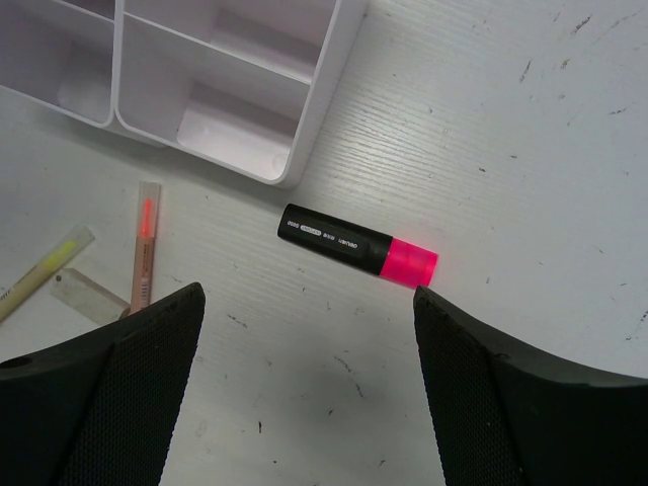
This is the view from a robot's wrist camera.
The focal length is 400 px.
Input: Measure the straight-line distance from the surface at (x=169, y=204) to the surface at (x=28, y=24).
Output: 13.1 cm
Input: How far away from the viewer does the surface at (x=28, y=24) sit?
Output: 23.6 cm
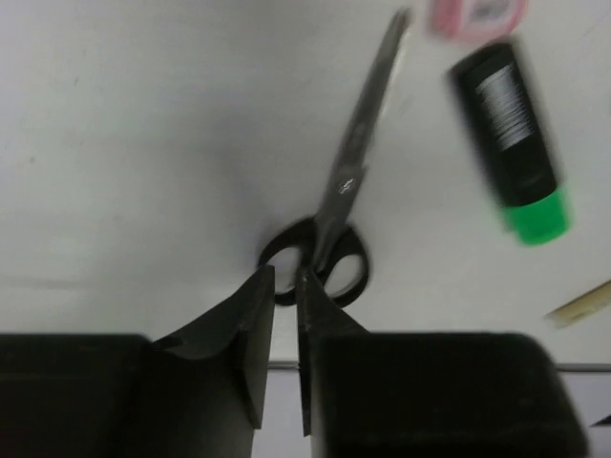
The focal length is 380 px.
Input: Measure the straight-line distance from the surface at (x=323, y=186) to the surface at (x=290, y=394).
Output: 20.9 cm
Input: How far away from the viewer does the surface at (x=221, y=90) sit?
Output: 14.6 cm
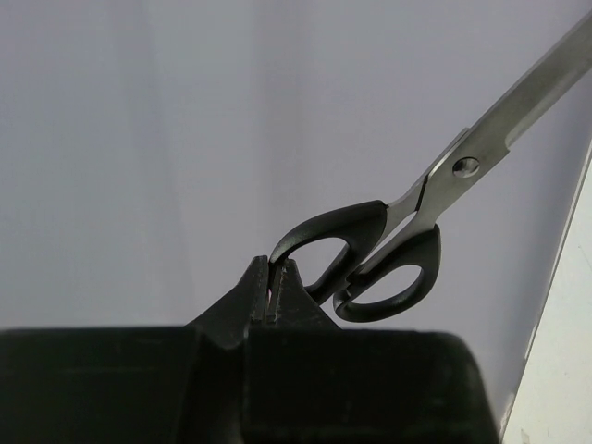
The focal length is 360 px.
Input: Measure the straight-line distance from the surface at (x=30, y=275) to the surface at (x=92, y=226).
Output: 16.9 cm
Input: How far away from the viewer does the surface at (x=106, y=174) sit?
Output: 51.6 cm
